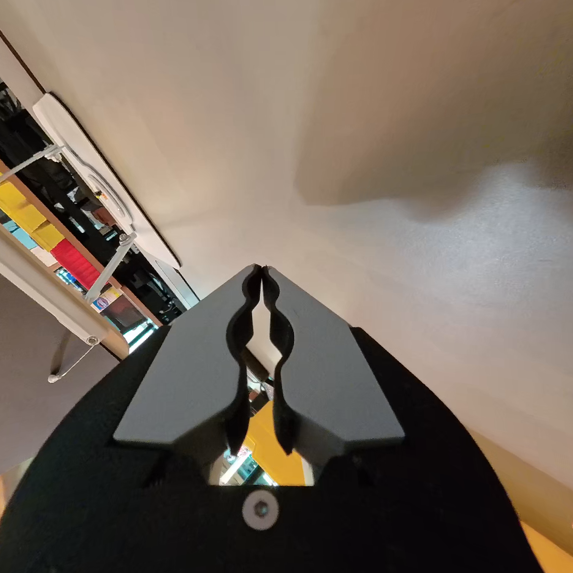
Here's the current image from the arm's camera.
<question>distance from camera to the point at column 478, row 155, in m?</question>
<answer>The point at column 478, row 155 sits about 0.085 m away.</answer>
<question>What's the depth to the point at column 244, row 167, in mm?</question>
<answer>The camera is 158 mm from the point at column 244, row 167.</answer>
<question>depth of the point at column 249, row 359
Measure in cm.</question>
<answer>The camera is 49.8 cm from the point at column 249, row 359.</answer>
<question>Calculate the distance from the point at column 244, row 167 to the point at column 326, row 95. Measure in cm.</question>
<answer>Close to 6.6 cm.</answer>
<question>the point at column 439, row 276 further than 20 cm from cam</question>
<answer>No.</answer>
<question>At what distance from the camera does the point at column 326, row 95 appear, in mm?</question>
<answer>About 102 mm.</answer>
